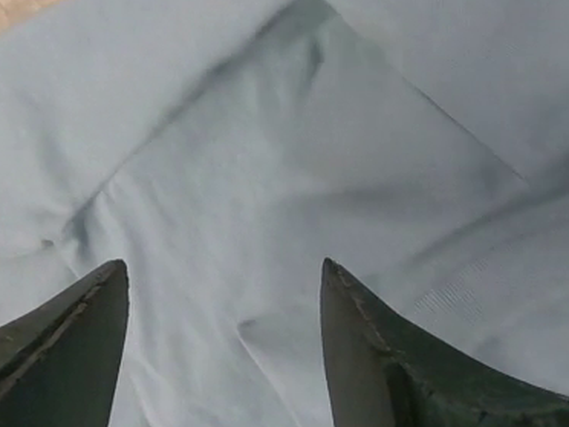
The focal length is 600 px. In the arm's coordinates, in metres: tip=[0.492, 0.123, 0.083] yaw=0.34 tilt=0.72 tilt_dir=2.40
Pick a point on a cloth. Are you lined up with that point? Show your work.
Cloth: at (439, 81)
Spot straight below the gripper: (303, 210)
Error right in the picture ~ 0.041 m
Error up in the picture ~ 0.045 m
Picture right, in the arm's axes = (cos(yaw), sin(yaw)) = (cos(0.34), sin(0.34)) = (0.943, 0.333)
Picture up, in the arm's axes = (-sin(yaw), cos(yaw)) = (-0.333, 0.943)
Move = error right * picture right + error up * picture up = 0.041 * (0.943, 0.333) + 0.045 * (-0.333, 0.943) = (0.024, 0.056) m
New position = tip + move = (0.492, 0.123) + (0.024, 0.056) = (0.516, 0.179) m
Length of the move = sqrt(0.024**2 + 0.056**2) = 0.061 m
Lined up (within 0.02 m)? 0.061 >= 0.02, so no
